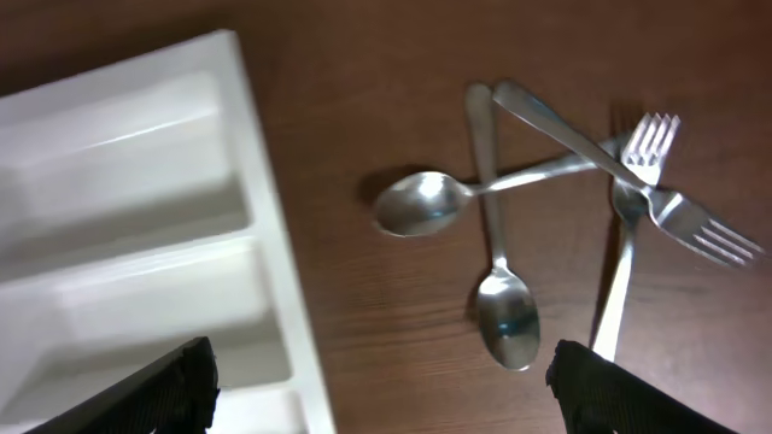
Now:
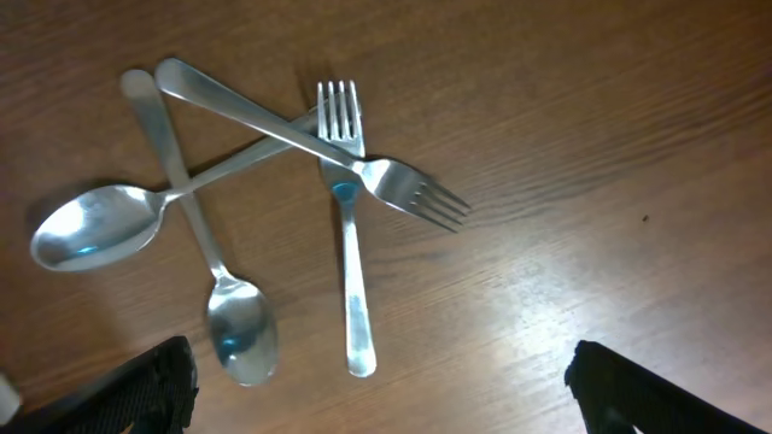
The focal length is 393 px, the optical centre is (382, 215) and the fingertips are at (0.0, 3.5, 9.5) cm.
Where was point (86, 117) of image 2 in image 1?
[430, 115]
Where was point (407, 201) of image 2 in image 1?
[689, 233]
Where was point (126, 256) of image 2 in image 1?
[425, 233]
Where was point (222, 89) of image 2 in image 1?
[544, 110]
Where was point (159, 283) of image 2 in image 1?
[440, 263]
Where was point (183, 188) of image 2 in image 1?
[489, 185]
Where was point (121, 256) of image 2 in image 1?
[421, 232]
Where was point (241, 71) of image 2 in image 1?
[563, 98]
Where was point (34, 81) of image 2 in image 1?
[404, 83]
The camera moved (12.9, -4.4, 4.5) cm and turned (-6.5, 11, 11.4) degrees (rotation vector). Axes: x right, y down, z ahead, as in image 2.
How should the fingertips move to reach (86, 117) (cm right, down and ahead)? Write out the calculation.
Match in image 1: (430, 115)
Lens distortion: small
With the camera's turn undone = (430, 115) rotated by (6.5, -11, -11.4) degrees = (329, 66)
Disparity in x = 329 - 86 = 243 px
Pixels from centre = 329 - 382 = -53 px
Depth = (focal length × move right - pixels from centre × move ahead) / disparity = (393 × 12.9 - (-53) × 4.5) / 243 = (5069.7 - (-238.5)) / 243 = 5308.2 / 243 = 21.8 cm
Right of the camera ≈ -16.6 cm
Down from the camera ≈ -5.5 cm
From the fingertips = (right, down, depth) - fingertips = (-16.6, -5.5, 21.8) - (0.0, 3.5, 9.5) = (-16.6, -9.0, 12.3) cm
If I closed now, would that point be between the fingertips? no
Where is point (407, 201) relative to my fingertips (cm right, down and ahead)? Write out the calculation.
Match in image 1: (689, 233)
Lens distortion: small
With the camera's turn undone = (689, 233) rotated by (6.5, -11, -11.4) degrees = (578, 141)
Disparity in x = 578 - 407 = 171 px
Pixels from centre = 578 - 382 = 196 px
Depth = (focal length × move right - pixels from centre × move ahead) / disparity = (393 × 12.9 - 196 × 4.5) / 171 = (5069.7 - 882) / 171 = 4187.7 / 171 = 24.5 cm
Right of the camera = (x - centre x) × depth / focal length = (407 - 382) × 24.5 / 393 = 1.6 cm
Down from the camera = (y - centre y) × depth / focal length = (201 - 215) × 24.5 / 393 = -0.9 cm
From the fingertips = (right, down, depth) - fingertips = (1.6, -0.9, 24.5) - (0.0, 3.5, 9.5) = (1.6, -4.4, 15.0) cm
If I closed now, would that point be between the fingertips? no
